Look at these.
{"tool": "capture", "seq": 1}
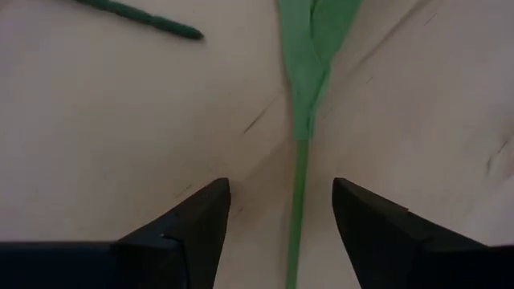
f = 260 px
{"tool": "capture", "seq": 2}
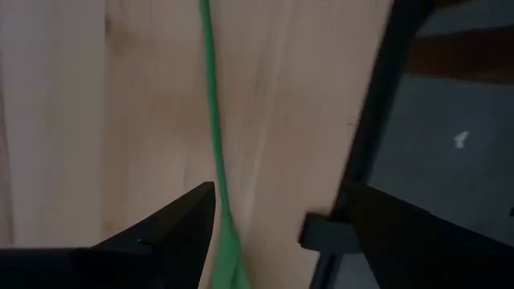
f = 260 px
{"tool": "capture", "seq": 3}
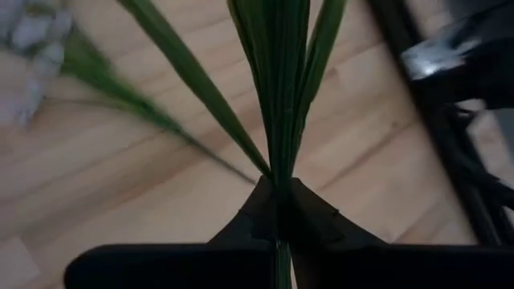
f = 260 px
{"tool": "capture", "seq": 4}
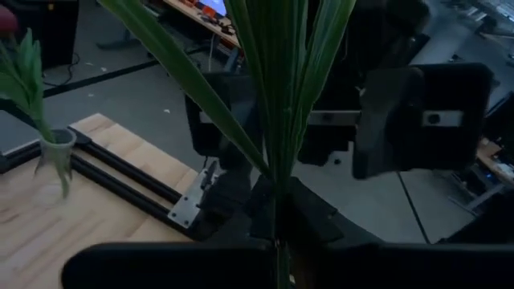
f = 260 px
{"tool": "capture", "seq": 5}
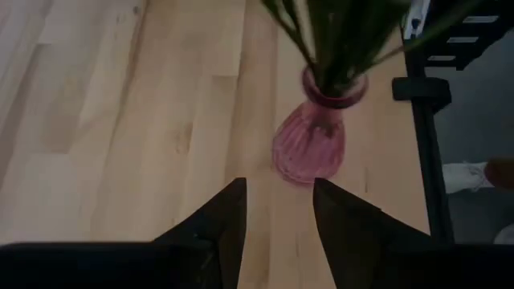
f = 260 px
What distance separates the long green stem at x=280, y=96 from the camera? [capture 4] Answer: 86 mm.
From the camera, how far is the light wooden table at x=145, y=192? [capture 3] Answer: 275 mm.
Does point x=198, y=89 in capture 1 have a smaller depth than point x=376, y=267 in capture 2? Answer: No.
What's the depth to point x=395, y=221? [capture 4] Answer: 2635 mm.
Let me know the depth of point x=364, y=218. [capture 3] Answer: 377 mm.
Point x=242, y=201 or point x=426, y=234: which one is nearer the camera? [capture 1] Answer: Point x=426, y=234.
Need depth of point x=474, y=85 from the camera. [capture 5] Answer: 1093 mm.
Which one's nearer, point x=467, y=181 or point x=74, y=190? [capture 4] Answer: Point x=74, y=190.
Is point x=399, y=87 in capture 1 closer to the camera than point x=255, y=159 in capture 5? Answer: Yes.
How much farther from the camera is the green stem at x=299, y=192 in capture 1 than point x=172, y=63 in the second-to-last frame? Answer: 38 mm.
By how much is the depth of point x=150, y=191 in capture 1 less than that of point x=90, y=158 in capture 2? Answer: 39 mm.
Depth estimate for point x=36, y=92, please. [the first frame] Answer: 99 mm.
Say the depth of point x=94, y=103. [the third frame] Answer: 262 mm.
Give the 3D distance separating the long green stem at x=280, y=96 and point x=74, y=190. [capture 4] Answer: 554 mm.
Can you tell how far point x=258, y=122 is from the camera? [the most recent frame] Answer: 284 mm.
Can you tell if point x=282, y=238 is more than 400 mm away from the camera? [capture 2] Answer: No.
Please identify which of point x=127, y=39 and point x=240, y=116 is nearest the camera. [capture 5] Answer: Point x=240, y=116.
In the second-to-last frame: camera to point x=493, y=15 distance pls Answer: 3796 mm.
